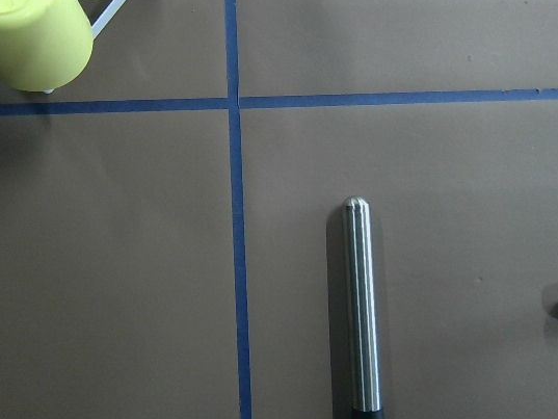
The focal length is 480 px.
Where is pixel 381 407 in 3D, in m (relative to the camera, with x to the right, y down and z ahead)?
(0.083, 0.160, 0.395)

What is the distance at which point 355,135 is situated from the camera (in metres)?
0.41

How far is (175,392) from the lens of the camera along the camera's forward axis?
0.40 meters

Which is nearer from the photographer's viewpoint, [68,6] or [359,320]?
[68,6]

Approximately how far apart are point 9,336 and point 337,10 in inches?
15.09

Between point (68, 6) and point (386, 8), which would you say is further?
point (386, 8)

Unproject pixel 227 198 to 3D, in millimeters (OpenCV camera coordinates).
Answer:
(-44, -10, 406)

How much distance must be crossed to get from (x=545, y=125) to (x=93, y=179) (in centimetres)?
38.9

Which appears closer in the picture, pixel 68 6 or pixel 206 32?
pixel 68 6

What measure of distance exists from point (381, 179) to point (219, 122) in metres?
0.15

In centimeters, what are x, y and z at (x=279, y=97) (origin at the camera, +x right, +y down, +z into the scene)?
(0.0, -9.5, 40.8)

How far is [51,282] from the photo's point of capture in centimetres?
39.9

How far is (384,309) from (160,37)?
0.974 ft

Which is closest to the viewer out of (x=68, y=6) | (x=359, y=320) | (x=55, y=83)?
(x=68, y=6)

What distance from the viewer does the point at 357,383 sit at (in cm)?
39.5

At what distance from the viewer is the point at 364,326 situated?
1.291 feet

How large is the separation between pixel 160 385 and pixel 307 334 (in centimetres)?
12.8

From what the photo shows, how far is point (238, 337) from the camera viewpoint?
40.6 centimetres

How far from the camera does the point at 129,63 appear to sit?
402 mm

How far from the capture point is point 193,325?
40.4 centimetres

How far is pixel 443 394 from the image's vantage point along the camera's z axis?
415 millimetres

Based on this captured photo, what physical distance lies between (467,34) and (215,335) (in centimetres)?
33.5

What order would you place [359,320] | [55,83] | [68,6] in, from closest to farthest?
[68,6] < [55,83] < [359,320]
